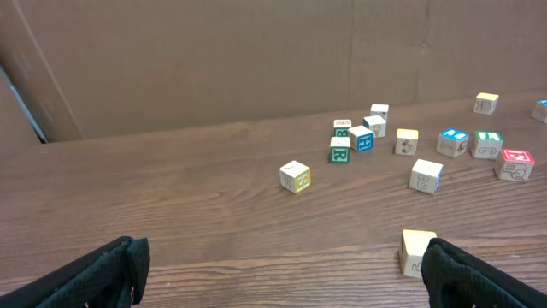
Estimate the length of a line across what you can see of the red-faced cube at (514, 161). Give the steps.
Actual size ≈ 4.0 cm
Endpoints: (512, 181), (516, 150)
Size in the image = √((516 - 512)² + (181 - 150)²) = 31 px
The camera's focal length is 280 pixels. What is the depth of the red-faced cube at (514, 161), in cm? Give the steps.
Depth = focal length × actual size / size in the image = 280 × 4.0 / 31 = 36.1 cm
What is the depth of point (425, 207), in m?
0.337
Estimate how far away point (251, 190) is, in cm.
40.2
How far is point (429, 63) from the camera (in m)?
0.573
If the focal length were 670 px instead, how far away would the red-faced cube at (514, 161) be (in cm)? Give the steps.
Depth = focal length × actual size / size in the image = 670 × 4.0 / 31 = 86.5 cm
